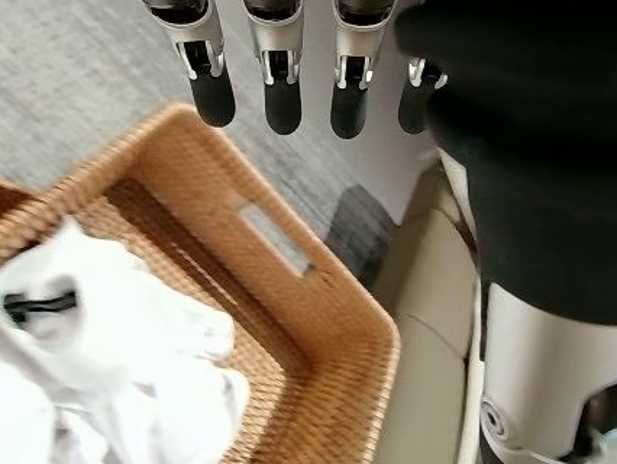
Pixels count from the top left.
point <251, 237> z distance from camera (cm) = 39.4
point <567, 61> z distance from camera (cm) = 4.4
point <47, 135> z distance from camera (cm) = 48.7
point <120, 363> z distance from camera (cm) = 25.9
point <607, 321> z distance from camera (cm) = 5.2
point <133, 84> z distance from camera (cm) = 59.6
